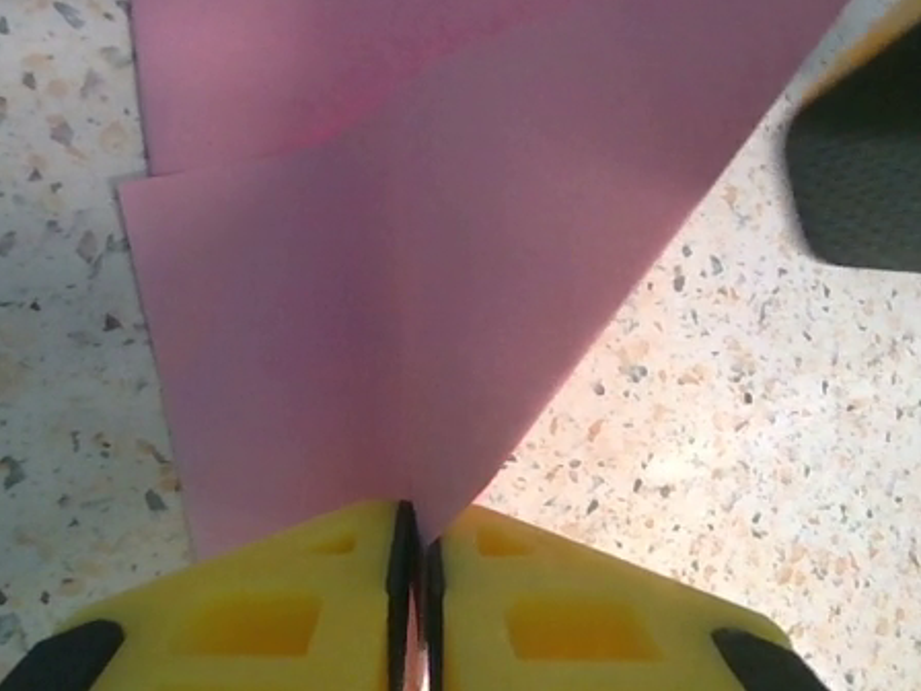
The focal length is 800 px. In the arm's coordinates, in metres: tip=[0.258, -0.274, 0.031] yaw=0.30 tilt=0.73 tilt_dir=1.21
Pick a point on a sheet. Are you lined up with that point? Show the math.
Sheet: pixel (467, 60)
Spot straight below the gripper: (342, 500)
Gap right in the image ~ 0.022 m
Gap up in the image ~ 0.067 m
Image right, in the arm's axes = (cos(yaw), sin(yaw)) = (cos(0.30), sin(0.30)) = (0.955, 0.296)
Image up, in the arm's axes = (-sin(yaw), cos(yaw)) = (-0.296, 0.955)
Move = gap right * image right + gap up * image up = 0.022 * (0.955, 0.296) + 0.067 * (-0.296, 0.955) = (0.001, 0.070) m
New position = tip + move = (0.258, -0.274) + (0.001, 0.070) = (0.259, -0.204) m
Length of the move = sqrt(0.001**2 + 0.070**2) = 0.070 m
Lined up (within 0.02 m)? 0.070 >= 0.02, so no
